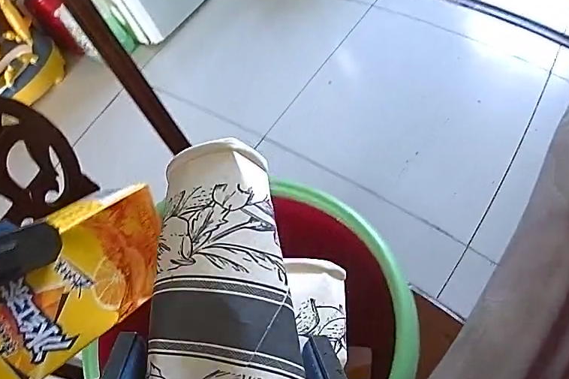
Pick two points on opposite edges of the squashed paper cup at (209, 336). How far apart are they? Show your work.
True size: about 3.6 cm
Edge pixels: (147, 347), (295, 321)
Size in pixels = sqrt((295 - 147)^2 + (347 - 321)^2) = 150 px
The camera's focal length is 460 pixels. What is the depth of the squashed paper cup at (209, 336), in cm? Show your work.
Distance from the camera = focal length * true size / size in pixels = 460 * 3.6 / 150 = 11.0 cm
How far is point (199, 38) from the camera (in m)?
1.489
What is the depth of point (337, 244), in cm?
33.1
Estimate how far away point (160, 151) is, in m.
1.323
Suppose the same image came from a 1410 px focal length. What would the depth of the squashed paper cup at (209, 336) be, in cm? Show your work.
Distance from the camera = focal length * true size / size in pixels = 1410 * 3.6 / 150 = 33.8 cm
